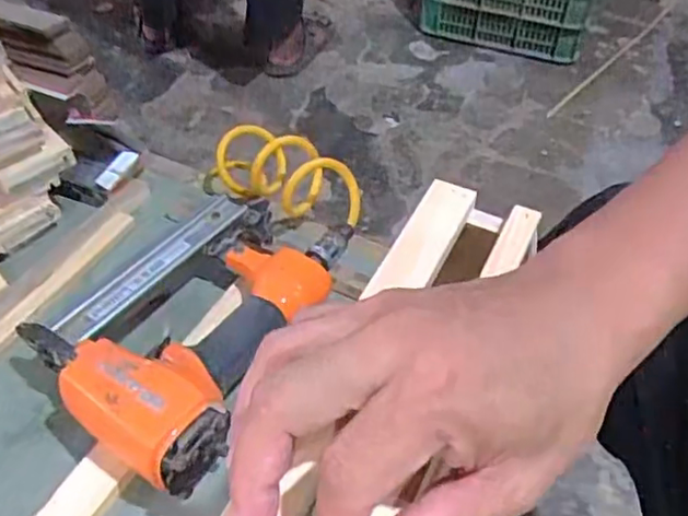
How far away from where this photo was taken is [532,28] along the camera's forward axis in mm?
1671

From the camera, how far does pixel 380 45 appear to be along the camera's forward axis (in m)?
1.79

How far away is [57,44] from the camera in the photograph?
133.8 centimetres

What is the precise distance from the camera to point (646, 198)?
0.30 metres

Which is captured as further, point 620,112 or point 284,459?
point 620,112

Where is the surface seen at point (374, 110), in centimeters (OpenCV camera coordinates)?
(7.1, -33.9, 158.7)

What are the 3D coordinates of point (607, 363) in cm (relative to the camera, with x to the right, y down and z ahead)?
(9.5, 3.8, 24.8)

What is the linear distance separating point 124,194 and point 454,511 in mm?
497

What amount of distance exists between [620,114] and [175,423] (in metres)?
1.41

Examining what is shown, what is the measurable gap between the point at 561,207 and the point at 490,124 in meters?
0.29

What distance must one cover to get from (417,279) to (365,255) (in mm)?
297

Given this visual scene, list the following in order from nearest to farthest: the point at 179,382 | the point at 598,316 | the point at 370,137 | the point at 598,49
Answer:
1. the point at 598,316
2. the point at 179,382
3. the point at 370,137
4. the point at 598,49

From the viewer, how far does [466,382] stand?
0.706ft

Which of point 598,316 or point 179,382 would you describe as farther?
point 179,382

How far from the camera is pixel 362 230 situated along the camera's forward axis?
4.235 feet

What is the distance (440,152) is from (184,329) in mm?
941

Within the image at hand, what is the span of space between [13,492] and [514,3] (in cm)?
156.9

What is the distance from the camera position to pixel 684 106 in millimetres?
1530

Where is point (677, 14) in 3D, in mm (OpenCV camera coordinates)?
(889, -648, 1832)

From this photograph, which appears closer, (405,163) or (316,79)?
(405,163)

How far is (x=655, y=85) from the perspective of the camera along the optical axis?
63.61 inches

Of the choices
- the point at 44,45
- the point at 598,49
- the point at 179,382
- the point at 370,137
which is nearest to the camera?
the point at 179,382

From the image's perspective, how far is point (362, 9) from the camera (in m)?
1.93
